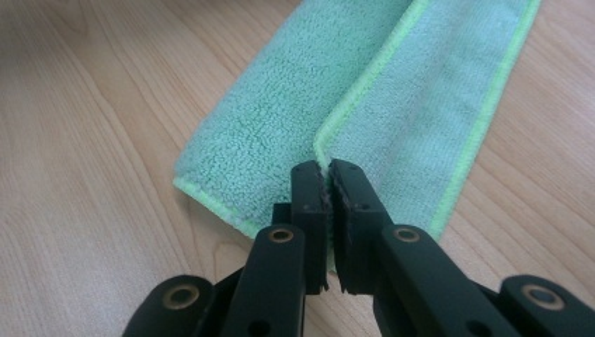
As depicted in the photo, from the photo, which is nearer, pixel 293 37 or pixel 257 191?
pixel 257 191

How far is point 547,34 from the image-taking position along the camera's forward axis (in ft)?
0.603

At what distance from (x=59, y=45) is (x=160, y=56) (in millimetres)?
71

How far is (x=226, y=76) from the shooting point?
0.178 meters

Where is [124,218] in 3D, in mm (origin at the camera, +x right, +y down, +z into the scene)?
(-83, 24, 145)

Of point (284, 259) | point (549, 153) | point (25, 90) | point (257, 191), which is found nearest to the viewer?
point (284, 259)

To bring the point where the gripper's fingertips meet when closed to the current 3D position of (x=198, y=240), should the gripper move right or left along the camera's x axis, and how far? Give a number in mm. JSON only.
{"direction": "left", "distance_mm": 54}

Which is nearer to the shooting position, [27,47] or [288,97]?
[288,97]

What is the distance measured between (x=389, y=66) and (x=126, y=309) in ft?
0.557

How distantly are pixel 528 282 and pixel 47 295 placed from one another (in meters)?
0.172

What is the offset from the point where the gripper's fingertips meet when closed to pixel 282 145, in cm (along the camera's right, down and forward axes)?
(-1.5, -1.7, 3.0)

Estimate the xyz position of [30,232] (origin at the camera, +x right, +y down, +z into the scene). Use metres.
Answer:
(-0.127, 0.031, 0.144)

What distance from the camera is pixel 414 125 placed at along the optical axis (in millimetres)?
156

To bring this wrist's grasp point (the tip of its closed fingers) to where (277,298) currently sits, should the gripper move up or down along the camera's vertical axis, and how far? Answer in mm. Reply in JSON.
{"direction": "down", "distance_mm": 16}

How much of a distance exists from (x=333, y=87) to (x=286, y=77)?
26 mm

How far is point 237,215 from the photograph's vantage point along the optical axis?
122 millimetres

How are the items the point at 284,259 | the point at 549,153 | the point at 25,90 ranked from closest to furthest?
the point at 284,259 < the point at 549,153 < the point at 25,90

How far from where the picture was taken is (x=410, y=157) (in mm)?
145

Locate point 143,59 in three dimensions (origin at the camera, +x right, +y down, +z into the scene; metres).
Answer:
(-0.095, -0.067, 0.188)

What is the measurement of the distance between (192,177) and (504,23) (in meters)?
0.200

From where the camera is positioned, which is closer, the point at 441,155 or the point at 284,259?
the point at 284,259

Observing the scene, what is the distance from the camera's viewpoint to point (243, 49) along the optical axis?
0.186 m

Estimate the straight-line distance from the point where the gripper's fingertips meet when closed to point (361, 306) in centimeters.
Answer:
5.4

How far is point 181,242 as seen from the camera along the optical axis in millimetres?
139

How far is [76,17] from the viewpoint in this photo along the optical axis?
20.7 centimetres

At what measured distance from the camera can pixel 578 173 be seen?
5.72 inches

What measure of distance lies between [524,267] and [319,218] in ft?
0.358
